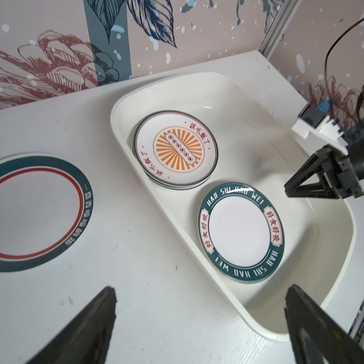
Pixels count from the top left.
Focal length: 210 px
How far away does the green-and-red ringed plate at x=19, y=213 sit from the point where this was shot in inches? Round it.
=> 13
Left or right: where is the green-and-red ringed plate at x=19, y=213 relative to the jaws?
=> left
